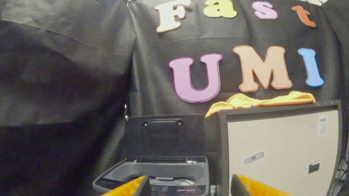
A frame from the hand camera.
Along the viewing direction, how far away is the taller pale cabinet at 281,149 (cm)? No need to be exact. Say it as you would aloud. thirty-one centimetres
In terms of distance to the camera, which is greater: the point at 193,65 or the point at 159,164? the point at 193,65
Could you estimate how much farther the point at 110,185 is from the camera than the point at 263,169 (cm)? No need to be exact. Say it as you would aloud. nine centimetres
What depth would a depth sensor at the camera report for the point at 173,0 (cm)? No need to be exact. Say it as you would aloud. one hundred two centimetres
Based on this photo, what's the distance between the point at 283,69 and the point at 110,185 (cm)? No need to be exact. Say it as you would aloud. one hundred two centimetres
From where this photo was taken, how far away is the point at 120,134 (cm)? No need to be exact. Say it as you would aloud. eighty-three centimetres
